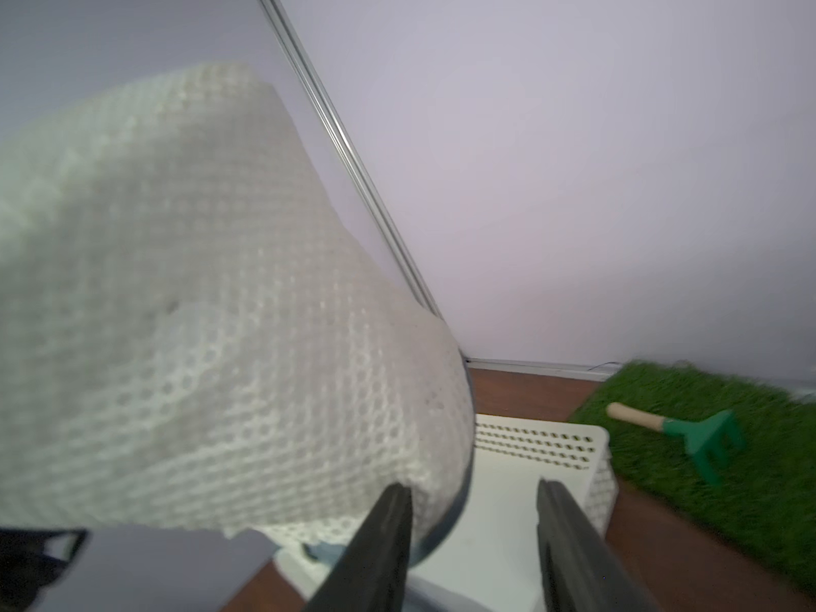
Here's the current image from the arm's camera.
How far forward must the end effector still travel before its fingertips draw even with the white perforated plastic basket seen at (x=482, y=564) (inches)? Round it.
Approx. 7 in.
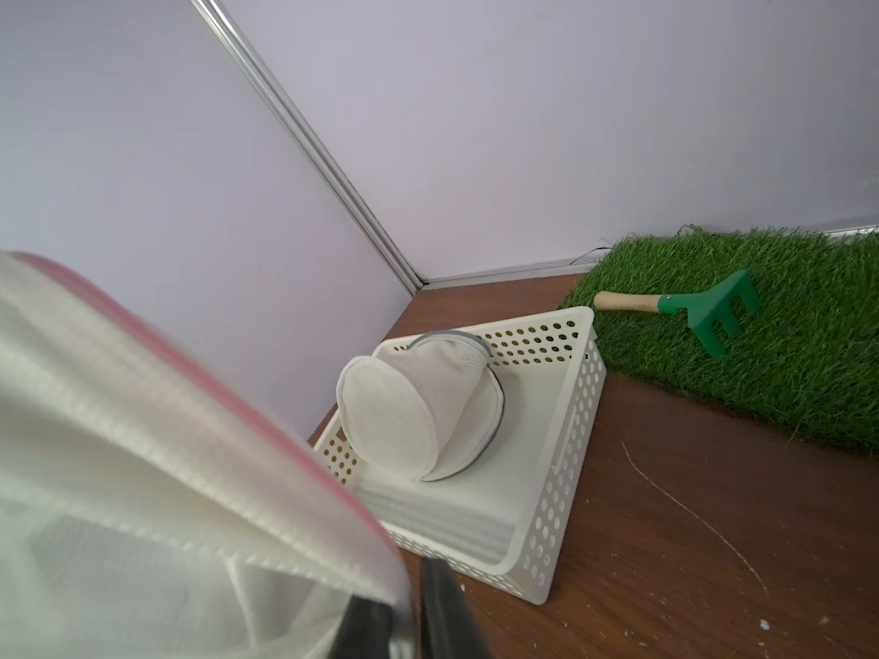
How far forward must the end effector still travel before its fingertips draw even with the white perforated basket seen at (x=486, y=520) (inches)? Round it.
Approx. 9 in.
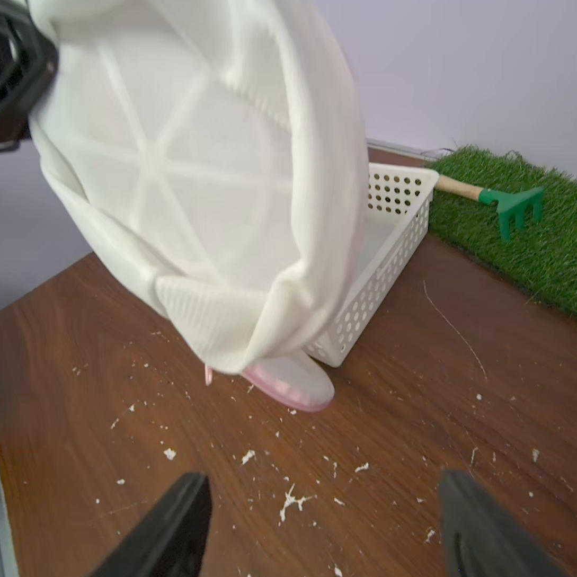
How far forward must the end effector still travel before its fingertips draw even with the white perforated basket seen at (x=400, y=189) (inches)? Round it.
Approx. 16 in.
